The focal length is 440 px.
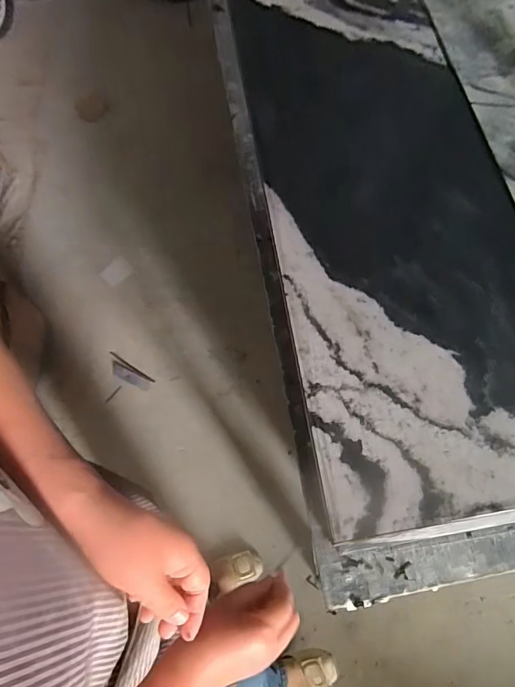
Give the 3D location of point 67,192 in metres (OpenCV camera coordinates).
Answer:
(-0.696, -0.521, 1.901)

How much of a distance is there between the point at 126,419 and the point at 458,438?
1188mm

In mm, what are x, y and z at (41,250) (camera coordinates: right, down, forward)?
(-738, -279, 1723)

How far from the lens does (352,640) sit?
95.9cm

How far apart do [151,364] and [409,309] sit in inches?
45.83

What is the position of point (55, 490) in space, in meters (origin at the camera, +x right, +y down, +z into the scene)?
(-0.143, 0.111, 0.317)

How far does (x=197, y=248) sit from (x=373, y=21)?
44.36 inches

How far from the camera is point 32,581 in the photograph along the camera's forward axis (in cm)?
25.0

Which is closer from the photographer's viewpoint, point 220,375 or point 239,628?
point 239,628

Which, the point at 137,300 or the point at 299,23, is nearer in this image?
the point at 299,23

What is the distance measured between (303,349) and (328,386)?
43 mm

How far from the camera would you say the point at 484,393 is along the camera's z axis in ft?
1.179

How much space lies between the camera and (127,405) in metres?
1.394

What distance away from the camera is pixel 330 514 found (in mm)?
326

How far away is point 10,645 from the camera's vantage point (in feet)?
0.717

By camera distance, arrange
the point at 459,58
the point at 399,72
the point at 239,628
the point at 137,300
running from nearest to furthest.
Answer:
the point at 239,628, the point at 399,72, the point at 459,58, the point at 137,300

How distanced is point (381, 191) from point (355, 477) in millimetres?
313

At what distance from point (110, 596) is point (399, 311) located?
13.40 inches

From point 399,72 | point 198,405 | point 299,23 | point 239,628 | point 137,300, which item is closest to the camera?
point 239,628

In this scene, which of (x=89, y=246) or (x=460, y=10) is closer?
(x=460, y=10)

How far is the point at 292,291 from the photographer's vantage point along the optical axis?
0.433m

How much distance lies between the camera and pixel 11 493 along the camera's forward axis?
27.3 cm

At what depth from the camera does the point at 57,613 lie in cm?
25.4
